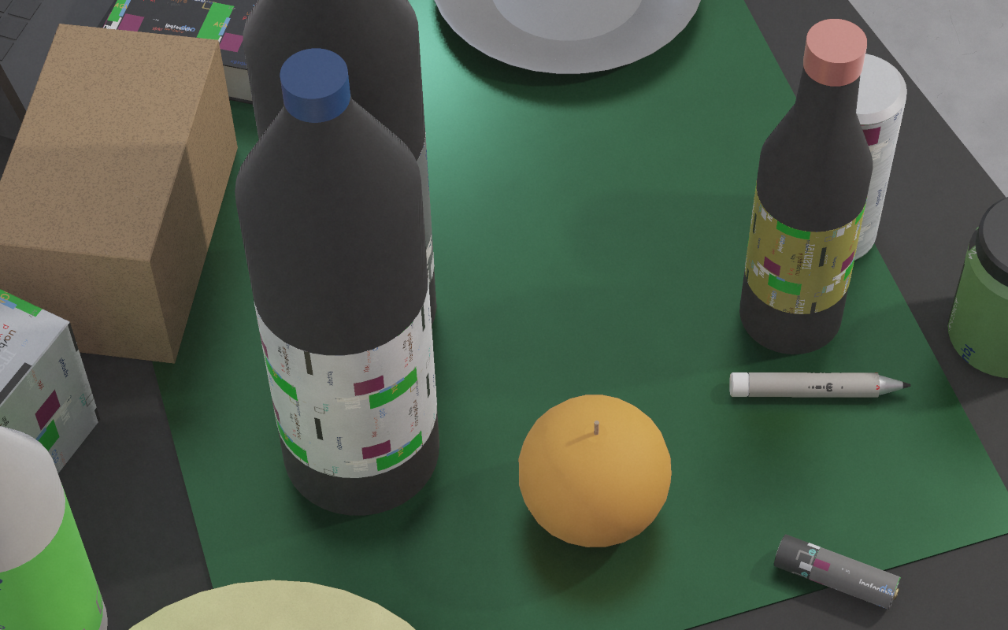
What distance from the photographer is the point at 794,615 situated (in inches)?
43.84

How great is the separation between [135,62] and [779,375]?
413 millimetres

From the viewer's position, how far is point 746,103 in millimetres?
1322

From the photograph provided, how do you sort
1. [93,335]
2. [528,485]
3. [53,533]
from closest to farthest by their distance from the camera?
[53,533] < [528,485] < [93,335]

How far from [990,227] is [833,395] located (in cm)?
13.0

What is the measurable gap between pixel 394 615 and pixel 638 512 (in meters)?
0.138

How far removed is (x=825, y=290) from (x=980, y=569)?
0.173 metres

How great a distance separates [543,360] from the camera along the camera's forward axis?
1.210 m

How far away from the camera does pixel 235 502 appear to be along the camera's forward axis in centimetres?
115.7

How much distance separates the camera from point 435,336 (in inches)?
48.04

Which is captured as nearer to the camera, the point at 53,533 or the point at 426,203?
the point at 53,533

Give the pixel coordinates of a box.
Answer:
(118, 187)

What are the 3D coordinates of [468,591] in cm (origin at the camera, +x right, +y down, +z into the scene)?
(-1.9, 14.9, 112.2)

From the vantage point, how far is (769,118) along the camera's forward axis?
4.314 ft

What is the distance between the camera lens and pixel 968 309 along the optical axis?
1.172 meters

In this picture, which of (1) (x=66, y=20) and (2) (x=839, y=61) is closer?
(2) (x=839, y=61)

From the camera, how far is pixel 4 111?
127.9 centimetres

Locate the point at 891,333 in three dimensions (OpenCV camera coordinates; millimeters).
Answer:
(225, 11, 1218)

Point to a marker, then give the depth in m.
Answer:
(812, 384), 1.182 m
